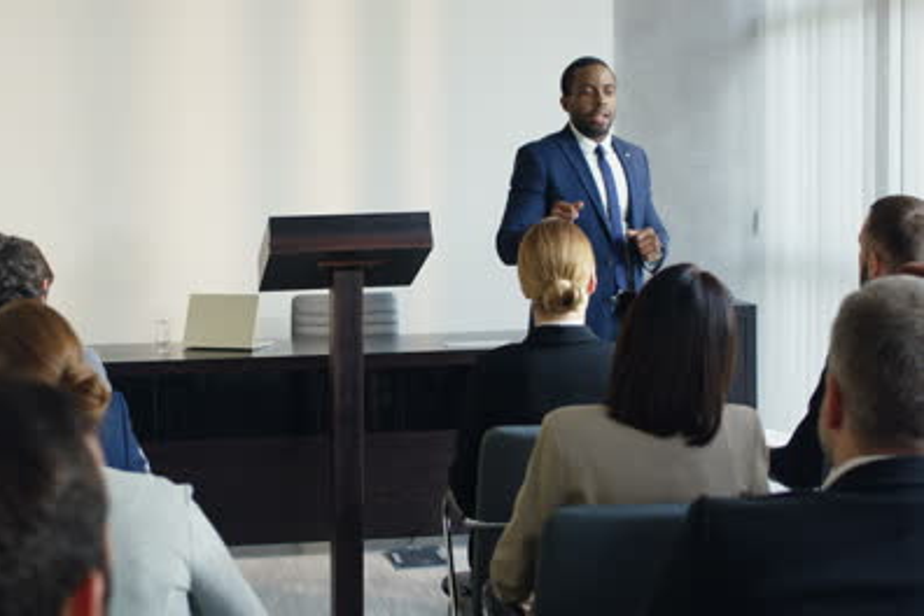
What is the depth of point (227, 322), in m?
4.914
